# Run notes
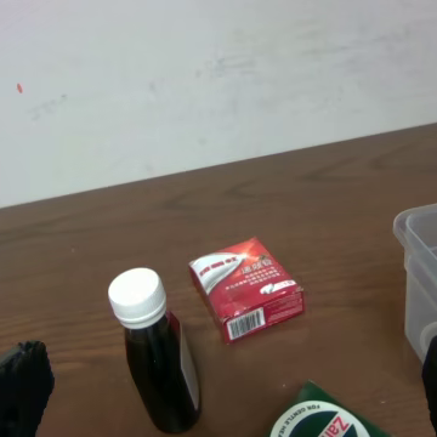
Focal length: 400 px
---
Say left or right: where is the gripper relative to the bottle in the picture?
right

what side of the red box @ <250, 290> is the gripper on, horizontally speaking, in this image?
left

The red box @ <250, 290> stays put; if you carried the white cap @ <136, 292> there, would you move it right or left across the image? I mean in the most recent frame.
right

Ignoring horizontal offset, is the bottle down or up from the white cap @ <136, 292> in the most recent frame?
down

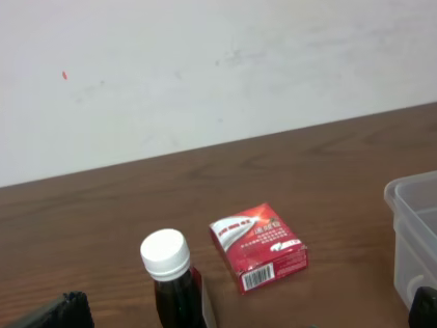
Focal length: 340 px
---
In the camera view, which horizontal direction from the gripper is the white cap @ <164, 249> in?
left

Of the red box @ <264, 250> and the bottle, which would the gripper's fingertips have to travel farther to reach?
the red box

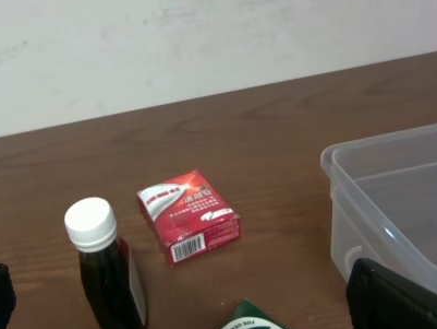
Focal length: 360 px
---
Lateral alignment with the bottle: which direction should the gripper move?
left

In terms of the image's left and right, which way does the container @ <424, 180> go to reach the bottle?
left

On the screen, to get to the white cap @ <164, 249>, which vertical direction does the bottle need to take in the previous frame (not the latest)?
up

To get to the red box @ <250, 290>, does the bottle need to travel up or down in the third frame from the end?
up

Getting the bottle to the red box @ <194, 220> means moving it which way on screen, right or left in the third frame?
right

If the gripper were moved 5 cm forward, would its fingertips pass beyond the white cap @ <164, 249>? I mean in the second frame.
no

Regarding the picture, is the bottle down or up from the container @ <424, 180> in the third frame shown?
down

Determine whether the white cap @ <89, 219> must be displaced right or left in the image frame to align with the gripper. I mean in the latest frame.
right

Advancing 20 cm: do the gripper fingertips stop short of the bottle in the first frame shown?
no

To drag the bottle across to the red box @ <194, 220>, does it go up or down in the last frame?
up

